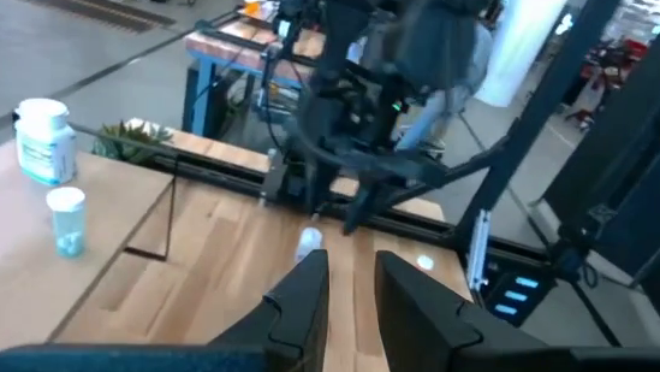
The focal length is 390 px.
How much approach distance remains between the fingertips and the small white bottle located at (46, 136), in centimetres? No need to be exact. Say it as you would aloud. Thirty centimetres.
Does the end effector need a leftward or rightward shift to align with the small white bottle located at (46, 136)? Left.
